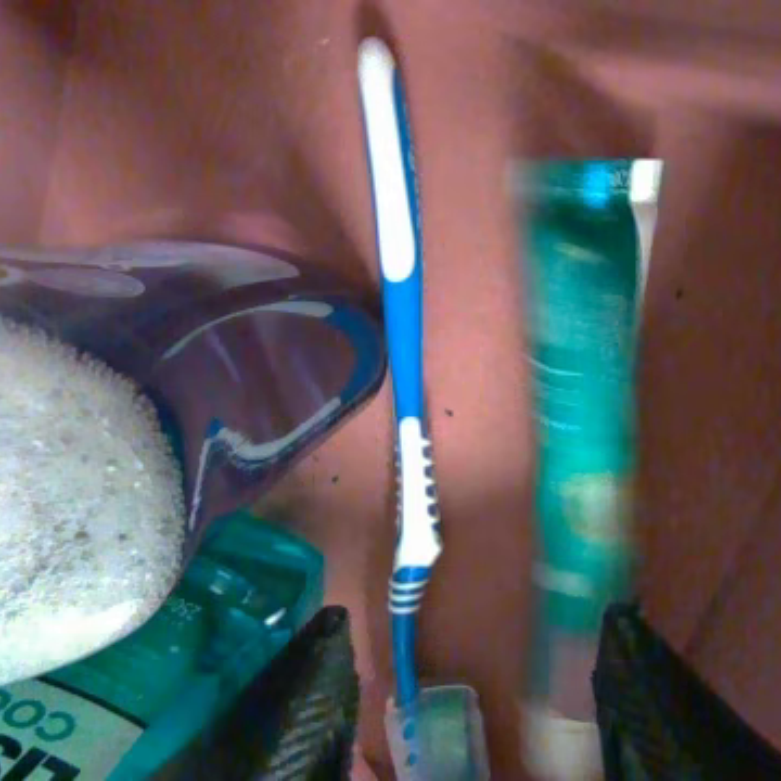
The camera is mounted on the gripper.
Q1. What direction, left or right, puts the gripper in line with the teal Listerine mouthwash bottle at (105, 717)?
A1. Left

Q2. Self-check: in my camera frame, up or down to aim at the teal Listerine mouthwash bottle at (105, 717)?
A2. Down

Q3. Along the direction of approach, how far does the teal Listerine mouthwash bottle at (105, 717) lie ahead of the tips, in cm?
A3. 0.9 cm

